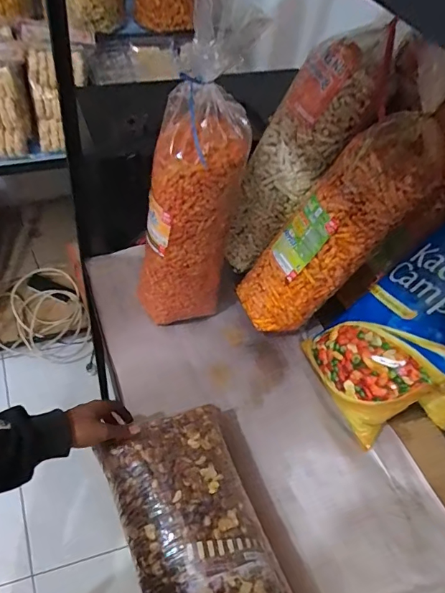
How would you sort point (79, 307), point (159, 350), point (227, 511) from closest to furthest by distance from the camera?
1. point (227, 511)
2. point (159, 350)
3. point (79, 307)

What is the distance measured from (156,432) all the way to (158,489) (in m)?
0.099

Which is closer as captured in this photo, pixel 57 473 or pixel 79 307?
pixel 57 473

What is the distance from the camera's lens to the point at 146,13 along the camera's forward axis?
5.023 feet

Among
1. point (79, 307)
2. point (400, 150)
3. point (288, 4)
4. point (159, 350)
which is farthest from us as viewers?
point (79, 307)

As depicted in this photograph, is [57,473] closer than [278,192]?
No

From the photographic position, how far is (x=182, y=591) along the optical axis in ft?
1.558

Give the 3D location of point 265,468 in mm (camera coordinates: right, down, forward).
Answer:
(71, 296, 740)

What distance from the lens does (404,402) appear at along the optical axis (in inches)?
29.46

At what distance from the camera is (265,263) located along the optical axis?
869 mm

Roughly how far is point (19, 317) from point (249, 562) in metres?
1.532

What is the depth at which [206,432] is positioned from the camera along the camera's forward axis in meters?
0.641

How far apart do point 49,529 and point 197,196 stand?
1366mm

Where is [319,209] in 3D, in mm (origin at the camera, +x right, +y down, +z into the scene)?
(148, -130, 768)

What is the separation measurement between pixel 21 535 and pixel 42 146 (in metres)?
1.134

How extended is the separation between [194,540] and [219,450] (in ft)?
0.465

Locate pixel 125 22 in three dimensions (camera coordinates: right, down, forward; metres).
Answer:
(-0.321, -0.849, 1.555)

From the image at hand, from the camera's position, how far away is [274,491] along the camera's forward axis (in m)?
0.718

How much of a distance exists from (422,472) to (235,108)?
0.656 metres

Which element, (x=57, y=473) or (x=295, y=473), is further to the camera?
(x=57, y=473)

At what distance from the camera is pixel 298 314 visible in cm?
85.9

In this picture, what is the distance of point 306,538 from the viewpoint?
2.192 feet

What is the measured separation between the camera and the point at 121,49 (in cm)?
150.4
